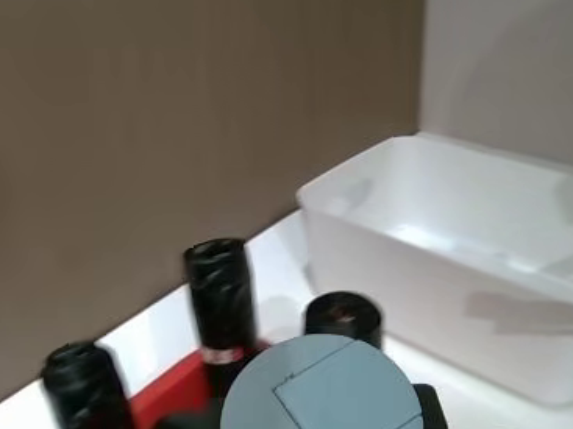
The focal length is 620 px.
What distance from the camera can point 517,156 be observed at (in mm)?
914

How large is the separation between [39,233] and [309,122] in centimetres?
37.4

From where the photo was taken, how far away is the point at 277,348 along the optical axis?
0.170 metres

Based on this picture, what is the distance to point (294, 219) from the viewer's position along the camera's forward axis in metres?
0.795

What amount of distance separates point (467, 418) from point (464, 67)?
592 millimetres

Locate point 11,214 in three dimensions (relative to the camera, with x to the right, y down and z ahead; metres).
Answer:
(-0.224, 0.000, 0.503)

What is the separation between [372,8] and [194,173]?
1.164 ft

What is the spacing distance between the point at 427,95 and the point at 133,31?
570mm

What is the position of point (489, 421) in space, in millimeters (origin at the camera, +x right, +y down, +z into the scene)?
(162, 166, 487)

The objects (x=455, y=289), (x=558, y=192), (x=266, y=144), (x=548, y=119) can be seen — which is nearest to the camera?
(x=455, y=289)

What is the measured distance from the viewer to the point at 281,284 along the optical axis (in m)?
0.670

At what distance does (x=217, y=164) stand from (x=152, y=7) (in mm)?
186

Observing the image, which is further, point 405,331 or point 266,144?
point 266,144

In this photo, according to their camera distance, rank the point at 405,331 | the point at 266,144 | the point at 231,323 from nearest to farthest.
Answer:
the point at 231,323, the point at 405,331, the point at 266,144

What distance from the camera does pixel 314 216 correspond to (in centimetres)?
57.8

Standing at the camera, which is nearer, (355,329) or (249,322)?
(355,329)

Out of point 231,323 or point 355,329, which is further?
point 231,323

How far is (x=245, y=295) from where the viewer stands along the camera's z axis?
43.0 cm

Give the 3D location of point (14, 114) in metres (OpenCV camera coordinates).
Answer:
(-0.212, -0.078, 0.481)

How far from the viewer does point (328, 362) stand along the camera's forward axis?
166 mm

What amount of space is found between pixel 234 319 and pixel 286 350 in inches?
10.20

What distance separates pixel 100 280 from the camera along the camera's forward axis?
59.3cm

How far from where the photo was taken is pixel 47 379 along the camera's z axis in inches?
13.19
